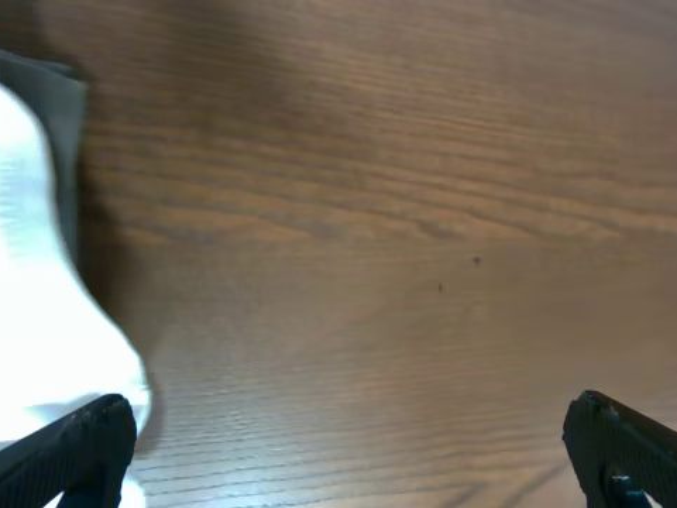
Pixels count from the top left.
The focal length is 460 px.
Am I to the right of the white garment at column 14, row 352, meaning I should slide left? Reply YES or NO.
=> YES
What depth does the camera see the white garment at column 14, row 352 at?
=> Close to 16.3 centimetres.
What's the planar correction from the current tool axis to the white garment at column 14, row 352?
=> The gripper should go 12.1 centimetres left and 3.1 centimetres down.
